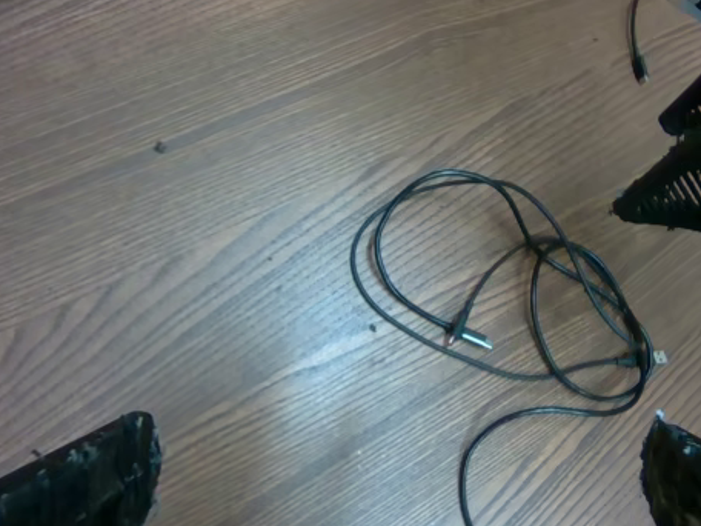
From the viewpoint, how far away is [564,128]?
48.5cm

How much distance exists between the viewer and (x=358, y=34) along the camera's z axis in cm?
47.9

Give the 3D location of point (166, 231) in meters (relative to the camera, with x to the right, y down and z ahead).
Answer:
(-0.143, -0.025, 0.413)

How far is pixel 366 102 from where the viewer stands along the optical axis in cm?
46.3

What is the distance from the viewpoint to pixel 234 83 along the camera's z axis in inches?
17.73

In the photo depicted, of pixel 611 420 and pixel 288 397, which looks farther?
pixel 611 420

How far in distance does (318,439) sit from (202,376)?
0.100 m

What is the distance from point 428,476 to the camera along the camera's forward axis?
0.390 meters

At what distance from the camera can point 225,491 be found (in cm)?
37.2

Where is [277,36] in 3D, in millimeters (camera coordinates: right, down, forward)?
(-65, -207, 467)

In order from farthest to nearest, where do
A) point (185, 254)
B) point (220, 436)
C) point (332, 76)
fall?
point (332, 76) → point (185, 254) → point (220, 436)

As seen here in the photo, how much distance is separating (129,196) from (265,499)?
0.255 meters

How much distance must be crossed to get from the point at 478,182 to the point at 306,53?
19.8cm

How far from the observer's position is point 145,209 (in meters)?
0.415

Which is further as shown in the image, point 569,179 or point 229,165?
point 569,179

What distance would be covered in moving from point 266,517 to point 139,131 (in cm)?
31.9

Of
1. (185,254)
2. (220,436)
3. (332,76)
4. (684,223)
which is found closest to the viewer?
(684,223)

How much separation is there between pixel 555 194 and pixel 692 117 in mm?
162

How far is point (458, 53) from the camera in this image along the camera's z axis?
49.0 cm

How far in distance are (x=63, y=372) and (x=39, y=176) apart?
0.153 m

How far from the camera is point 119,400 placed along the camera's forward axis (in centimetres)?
37.9

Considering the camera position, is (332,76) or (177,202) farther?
(332,76)

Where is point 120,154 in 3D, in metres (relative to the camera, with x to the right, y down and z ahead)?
(-0.183, -0.087, 0.423)
